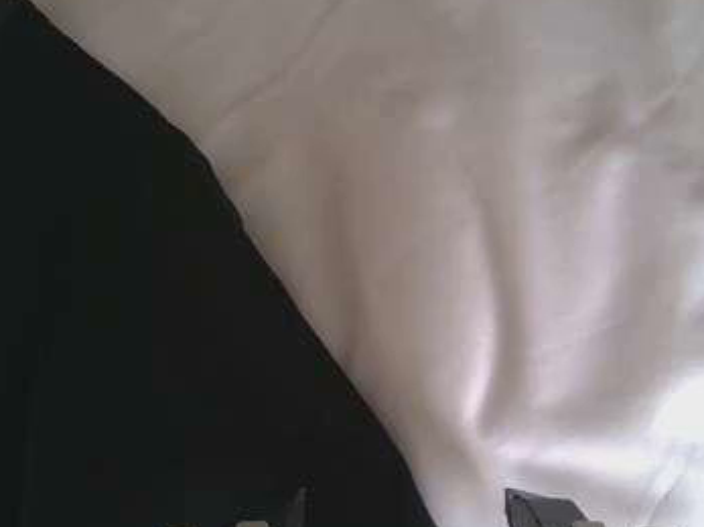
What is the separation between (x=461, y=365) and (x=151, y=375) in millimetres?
115

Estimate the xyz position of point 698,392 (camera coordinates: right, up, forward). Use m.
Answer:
(0.108, -0.040, 0.242)

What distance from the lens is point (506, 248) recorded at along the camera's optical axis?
0.281 metres

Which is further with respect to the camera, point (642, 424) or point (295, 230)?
point (295, 230)

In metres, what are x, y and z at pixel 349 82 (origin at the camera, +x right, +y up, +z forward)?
(-0.001, 0.074, 0.334)

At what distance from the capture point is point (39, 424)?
0.296 metres

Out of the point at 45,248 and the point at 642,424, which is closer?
the point at 642,424

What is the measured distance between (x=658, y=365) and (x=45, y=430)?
0.219 metres

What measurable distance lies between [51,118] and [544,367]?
0.795 feet

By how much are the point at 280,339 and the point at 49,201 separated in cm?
12.6

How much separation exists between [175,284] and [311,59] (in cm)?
11.4

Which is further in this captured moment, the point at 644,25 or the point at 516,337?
the point at 644,25

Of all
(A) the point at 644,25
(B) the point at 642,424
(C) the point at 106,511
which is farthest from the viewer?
(A) the point at 644,25

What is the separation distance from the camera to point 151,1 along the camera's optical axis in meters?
0.411

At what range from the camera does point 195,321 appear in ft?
0.985

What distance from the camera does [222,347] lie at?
0.958 ft

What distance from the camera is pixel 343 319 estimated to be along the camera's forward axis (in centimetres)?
28.6

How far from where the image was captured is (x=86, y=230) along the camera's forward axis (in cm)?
33.2

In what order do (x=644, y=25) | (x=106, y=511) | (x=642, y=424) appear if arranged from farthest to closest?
(x=644, y=25) > (x=106, y=511) > (x=642, y=424)

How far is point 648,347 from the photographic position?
0.828ft

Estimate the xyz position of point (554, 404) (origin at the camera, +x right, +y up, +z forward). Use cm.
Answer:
(6.5, -4.5, 25.0)

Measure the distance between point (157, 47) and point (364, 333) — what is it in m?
0.196

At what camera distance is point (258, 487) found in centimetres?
26.2
